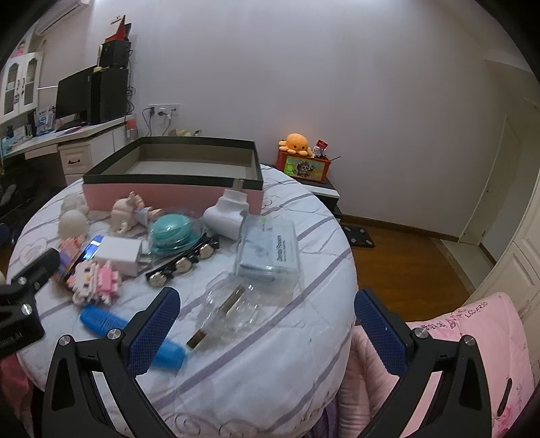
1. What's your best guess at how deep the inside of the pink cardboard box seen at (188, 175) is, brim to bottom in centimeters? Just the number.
5.3
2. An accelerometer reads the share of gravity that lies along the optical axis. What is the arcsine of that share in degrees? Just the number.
33
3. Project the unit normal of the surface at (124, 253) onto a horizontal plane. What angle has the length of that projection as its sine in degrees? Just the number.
7
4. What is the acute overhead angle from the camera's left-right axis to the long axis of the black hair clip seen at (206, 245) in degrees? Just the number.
57
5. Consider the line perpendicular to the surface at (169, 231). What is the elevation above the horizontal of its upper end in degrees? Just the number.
75
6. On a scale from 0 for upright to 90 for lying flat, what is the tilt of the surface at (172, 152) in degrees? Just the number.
13
